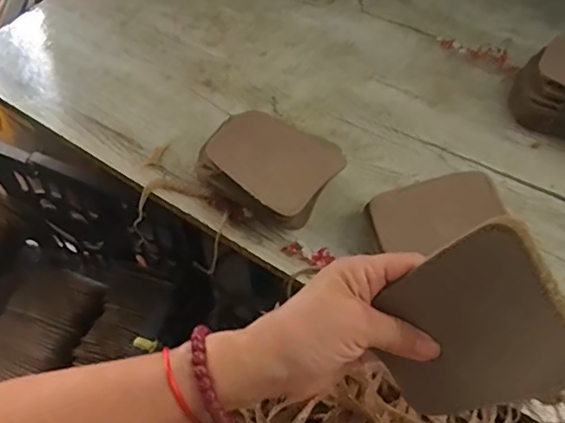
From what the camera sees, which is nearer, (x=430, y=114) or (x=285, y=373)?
(x=285, y=373)

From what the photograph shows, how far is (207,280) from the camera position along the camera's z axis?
711mm

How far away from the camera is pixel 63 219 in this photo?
791 mm

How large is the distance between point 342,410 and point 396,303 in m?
0.11

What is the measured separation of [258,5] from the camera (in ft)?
2.36

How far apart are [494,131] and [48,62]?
0.52 meters

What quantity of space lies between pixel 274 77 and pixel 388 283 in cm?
38.0

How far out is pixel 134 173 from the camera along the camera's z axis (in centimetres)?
55.2

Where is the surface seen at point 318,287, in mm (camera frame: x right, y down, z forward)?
(21, 45, 319)

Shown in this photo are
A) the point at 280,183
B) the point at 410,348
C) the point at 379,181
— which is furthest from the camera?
the point at 379,181

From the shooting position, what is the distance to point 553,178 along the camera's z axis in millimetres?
556

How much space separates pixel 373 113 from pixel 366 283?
0.32 meters

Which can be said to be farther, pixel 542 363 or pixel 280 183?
pixel 280 183

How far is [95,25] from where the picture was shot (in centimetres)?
69.3

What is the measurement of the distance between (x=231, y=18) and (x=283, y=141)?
273mm

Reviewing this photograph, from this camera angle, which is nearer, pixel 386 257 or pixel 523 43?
pixel 386 257

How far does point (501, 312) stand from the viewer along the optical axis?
11.69 inches

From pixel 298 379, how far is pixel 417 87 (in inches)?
16.61

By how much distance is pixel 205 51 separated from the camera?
26.18 inches

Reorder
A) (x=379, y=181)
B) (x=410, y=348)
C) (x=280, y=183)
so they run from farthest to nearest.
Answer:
(x=379, y=181), (x=280, y=183), (x=410, y=348)

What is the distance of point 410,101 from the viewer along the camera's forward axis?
2.012ft

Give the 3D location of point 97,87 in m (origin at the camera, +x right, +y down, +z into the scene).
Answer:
(-0.215, -0.145, 0.623)

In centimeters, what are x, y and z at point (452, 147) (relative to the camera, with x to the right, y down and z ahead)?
(17.9, -6.7, 57.7)
